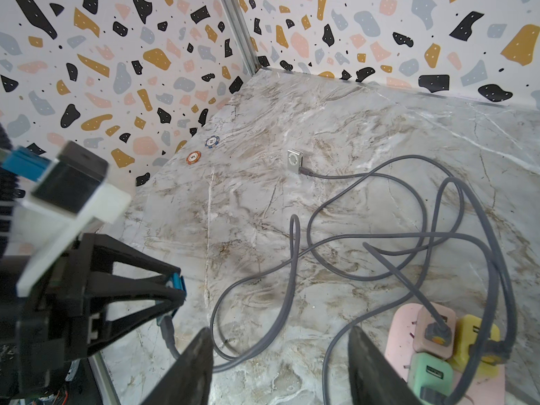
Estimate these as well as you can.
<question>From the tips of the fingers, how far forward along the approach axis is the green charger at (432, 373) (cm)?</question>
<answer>Approx. 5.4cm</answer>
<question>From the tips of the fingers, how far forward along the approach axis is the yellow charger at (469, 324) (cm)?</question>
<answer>Approx. 7.8cm</answer>
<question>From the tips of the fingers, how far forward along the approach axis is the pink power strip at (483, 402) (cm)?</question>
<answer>Approx. 5.3cm</answer>
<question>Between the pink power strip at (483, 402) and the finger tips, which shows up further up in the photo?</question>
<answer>The finger tips</answer>
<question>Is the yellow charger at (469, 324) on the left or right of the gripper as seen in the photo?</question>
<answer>Right</answer>
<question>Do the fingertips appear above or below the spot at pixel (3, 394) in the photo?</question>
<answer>Above</answer>
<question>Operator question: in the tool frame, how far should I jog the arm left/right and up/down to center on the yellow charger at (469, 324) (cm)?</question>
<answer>16.3cm right, 8.8cm down</answer>
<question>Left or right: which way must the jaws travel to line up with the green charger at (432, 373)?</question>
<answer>Right</answer>
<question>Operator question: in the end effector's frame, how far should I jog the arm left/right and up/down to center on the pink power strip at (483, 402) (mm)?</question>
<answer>180mm right, 152mm down</answer>
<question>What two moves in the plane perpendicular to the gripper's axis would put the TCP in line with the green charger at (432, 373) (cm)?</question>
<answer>12.5cm right, 11.4cm down</answer>
